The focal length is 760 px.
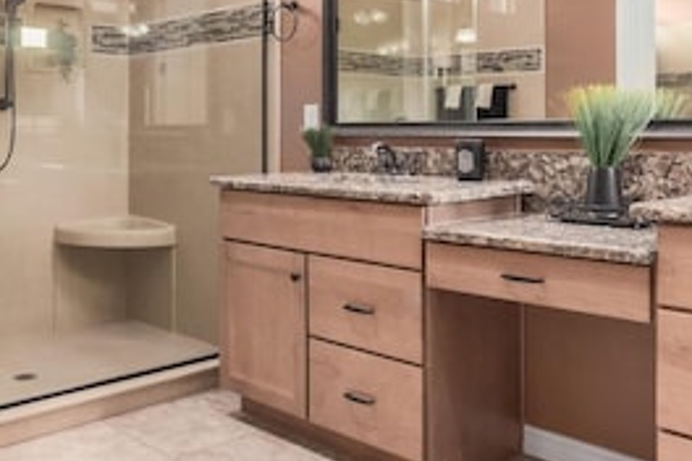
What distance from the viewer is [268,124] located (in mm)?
3407

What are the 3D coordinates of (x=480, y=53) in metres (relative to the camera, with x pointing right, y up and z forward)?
(0.46, 0.63, 2.69)

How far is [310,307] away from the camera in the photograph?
102 inches

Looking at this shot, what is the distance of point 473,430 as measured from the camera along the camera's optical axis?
2544 millimetres

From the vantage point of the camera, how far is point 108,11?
3.51 metres

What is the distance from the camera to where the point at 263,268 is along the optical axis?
2.74 meters

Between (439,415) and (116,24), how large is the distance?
2360 millimetres

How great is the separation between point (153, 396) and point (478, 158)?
1.56 meters

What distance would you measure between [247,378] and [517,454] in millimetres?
943

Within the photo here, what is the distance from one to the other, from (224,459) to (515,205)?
127 cm

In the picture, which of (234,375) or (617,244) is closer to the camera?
(617,244)

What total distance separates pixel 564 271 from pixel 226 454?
1.31 m

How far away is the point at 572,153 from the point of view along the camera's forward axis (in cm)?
253

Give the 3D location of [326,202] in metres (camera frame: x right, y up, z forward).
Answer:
(-0.07, 0.10, 2.51)

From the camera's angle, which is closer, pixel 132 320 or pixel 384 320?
pixel 384 320

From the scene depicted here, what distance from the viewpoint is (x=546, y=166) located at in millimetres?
2575

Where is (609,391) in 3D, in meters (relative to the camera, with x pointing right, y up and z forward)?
(0.79, -0.48, 2.58)

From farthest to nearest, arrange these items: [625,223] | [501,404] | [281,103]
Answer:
[281,103] → [501,404] → [625,223]

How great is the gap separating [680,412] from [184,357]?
6.88 ft

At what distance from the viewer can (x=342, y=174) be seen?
303 centimetres

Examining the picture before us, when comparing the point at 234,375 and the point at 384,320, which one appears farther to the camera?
the point at 234,375

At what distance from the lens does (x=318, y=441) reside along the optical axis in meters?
2.77

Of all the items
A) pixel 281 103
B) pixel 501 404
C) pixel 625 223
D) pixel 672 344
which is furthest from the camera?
pixel 281 103
